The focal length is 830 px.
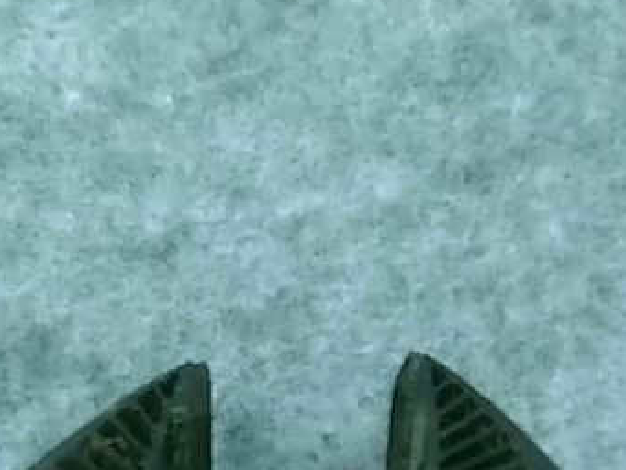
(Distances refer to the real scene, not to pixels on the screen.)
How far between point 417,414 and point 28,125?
75mm

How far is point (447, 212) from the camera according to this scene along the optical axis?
0.13 m

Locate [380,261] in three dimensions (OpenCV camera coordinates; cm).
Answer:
(1.1, 0.4, 13.0)

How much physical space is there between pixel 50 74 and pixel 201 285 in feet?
0.14

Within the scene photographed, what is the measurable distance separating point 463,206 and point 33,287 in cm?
7.0

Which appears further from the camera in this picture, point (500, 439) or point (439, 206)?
point (439, 206)

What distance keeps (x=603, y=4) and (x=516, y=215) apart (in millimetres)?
35

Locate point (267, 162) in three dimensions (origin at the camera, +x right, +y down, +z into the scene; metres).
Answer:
(-0.007, -0.011, 0.130)

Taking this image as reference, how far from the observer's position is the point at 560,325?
0.13 meters

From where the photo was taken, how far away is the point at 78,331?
0.13 metres

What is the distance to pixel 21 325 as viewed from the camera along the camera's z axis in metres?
0.13

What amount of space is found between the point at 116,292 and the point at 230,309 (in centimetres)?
1.9

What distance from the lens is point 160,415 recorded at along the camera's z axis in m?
0.11

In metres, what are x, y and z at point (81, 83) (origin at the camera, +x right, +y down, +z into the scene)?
(-0.037, -0.024, 0.130)

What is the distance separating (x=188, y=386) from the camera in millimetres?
110

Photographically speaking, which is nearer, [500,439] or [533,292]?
[500,439]

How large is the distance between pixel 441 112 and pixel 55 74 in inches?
2.41

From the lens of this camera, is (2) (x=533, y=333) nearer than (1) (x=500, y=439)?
No

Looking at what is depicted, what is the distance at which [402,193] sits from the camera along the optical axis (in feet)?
0.43

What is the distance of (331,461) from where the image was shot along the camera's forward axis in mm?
132

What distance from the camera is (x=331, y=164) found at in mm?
130
